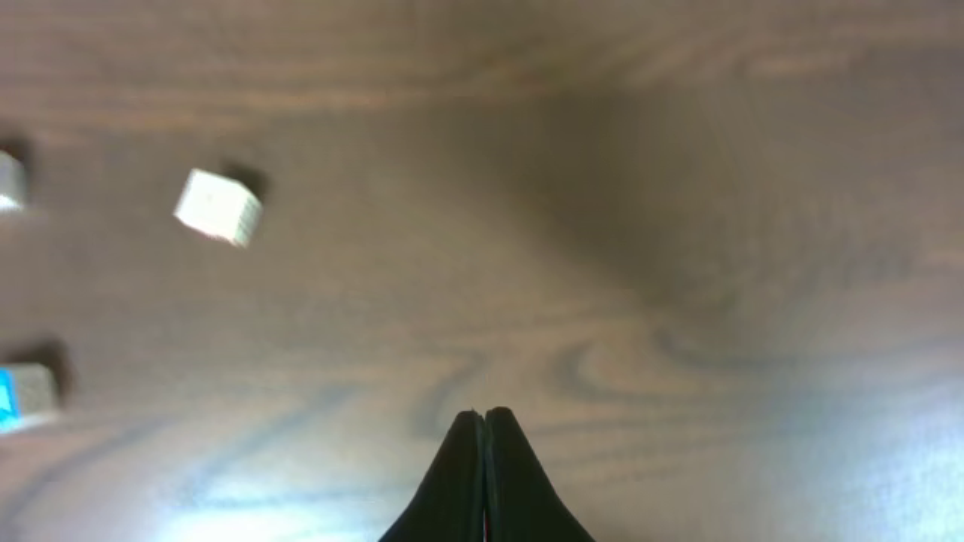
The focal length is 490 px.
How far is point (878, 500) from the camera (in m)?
0.350
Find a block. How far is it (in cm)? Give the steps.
Pixel: (27, 386)
Edge pixels: (28, 365), (28, 426)
Span in pixels = 426 − 365 = 61 px
Real span ≈ 3.3 cm
Depth = focal length × real span ÷ span in pixels = 490 × 3.3 ÷ 61 = 26.5 cm
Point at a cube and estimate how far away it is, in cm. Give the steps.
Pixel: (219, 208)
Edge pixels: (208, 236), (231, 179)
Span in pixels = √((231 − 208)² + (236 − 179)²) = 61 px
Real span ≈ 3.6 cm
Depth = focal length × real span ÷ span in pixels = 490 × 3.6 ÷ 61 = 28.9 cm
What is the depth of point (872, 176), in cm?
39.4
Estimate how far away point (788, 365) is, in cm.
35.6
